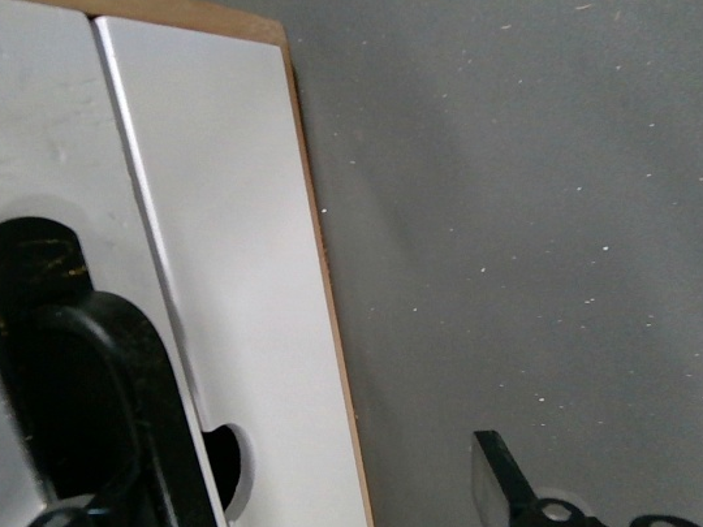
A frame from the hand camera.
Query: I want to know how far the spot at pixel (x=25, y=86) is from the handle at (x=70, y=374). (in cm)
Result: 7.4
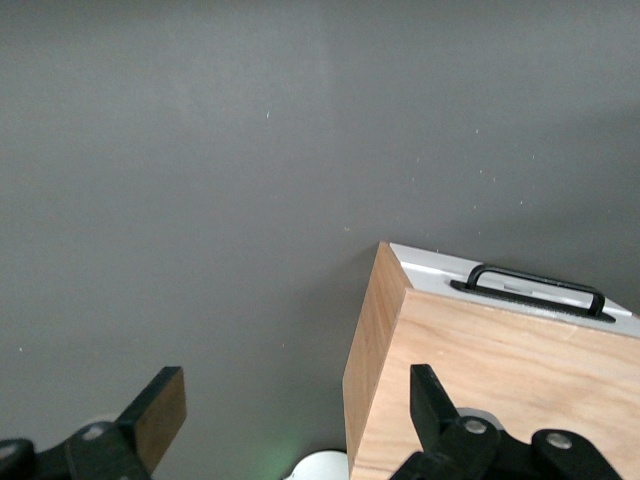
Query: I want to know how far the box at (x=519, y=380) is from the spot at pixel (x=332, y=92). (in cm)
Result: 44.0
